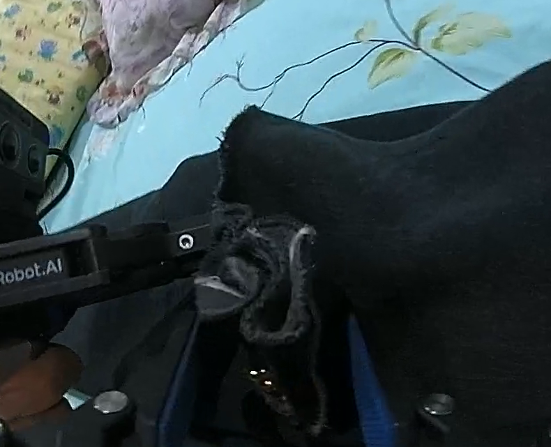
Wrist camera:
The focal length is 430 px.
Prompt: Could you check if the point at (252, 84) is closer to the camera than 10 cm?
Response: No.

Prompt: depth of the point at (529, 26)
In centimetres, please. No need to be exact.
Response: Approximately 16 cm.

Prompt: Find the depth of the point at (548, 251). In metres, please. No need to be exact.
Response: Approximately 0.10 m.

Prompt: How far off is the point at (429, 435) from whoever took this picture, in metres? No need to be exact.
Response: Approximately 0.07 m.

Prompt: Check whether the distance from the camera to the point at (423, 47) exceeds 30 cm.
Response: No.

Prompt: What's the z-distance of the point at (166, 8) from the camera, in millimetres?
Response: Approximately 453 mm.

